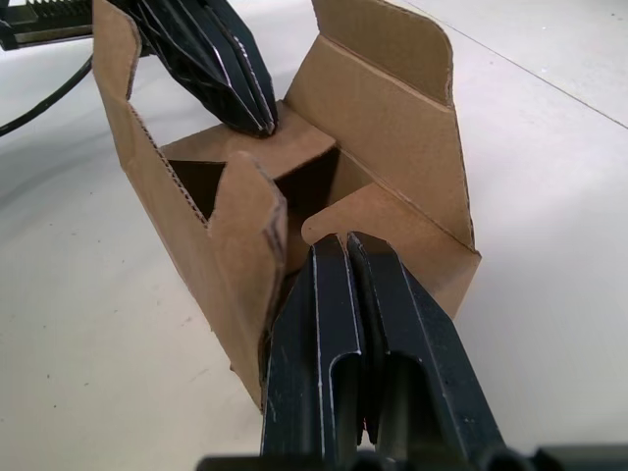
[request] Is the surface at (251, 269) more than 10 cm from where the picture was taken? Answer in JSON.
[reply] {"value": false}
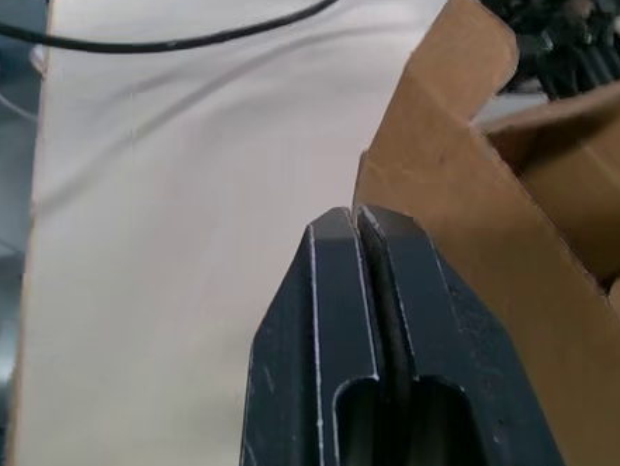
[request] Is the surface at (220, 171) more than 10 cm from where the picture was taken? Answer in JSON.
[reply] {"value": true}
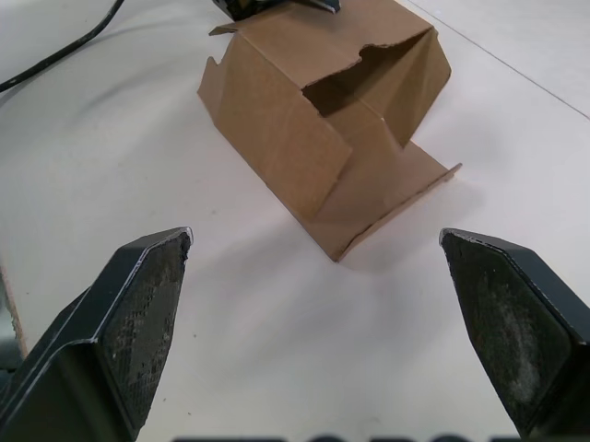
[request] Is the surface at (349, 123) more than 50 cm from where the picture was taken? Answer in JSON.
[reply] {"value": false}
